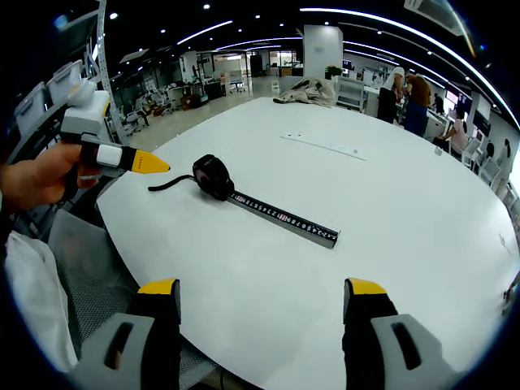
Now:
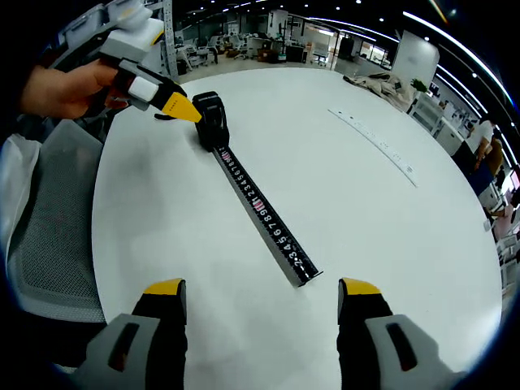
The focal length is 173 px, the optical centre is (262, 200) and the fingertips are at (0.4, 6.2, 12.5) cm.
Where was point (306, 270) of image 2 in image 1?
[331, 235]
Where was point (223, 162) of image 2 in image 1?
[241, 203]
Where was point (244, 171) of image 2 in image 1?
[259, 202]
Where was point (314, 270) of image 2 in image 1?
[335, 233]
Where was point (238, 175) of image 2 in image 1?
[257, 206]
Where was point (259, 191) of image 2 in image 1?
[278, 209]
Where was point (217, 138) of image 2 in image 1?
[225, 189]
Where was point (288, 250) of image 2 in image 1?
[316, 231]
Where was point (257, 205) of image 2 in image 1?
[282, 217]
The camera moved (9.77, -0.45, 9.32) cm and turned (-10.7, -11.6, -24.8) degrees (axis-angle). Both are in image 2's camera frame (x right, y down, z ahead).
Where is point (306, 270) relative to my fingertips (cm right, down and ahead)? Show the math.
In image 1: (331, 235)
Lens distortion: small
Without the rotation = (331, 235) rotated by (10.7, 11.6, 24.8) degrees = (355, 240)
Shift in x = 355 - 306 = 49 px
Pixels from centre = 355 - 262 = 93 px
Depth = (focal length · move right - pixels from centre · move ahead) / shift = (173 · 9.77 - 93 · 9.32) / 49 = (1690.21 - 866.76) / 49 = 823.45 / 49 = 16.8 cm
Right of the camera ≈ 4.6 cm
Down from the camera ≈ 7.3 cm
From the fingertips = (right, down, depth) - fingertips = (4.6, 7.3, 16.8) - (0.4, 6.2, 12.5) = (4.2, 1.1, 4.3) cm
Would the fingertips close on that exact spot? no
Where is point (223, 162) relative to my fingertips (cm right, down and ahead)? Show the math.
In image 1: (241, 203)
Lens distortion: small
Without the rotation = (241, 203) rotated by (10.7, 11.6, 24.8) degrees = (283, 170)
Shift in x = 283 - 223 = 60 px
Pixels from centre = 283 - 262 = 21 px
Depth = (focal length · move right - pixels from centre · move ahead) / shift = (173 · 9.77 - 21 · 9.32) / 60 = (1690.21 - 195.72) / 60 = 1494.49 / 60 = 24.9 cm
Right of the camera ≈ -5.8 cm
Down from the camera ≈ -5.8 cm
From the fingertips = (right, down, depth) - fingertips = (-5.8, -5.8, 24.9) - (0.4, 6.2, 12.5) = (-6.2, -12.0, 12.4) cm
Would the fingertips close on that exact spot? no
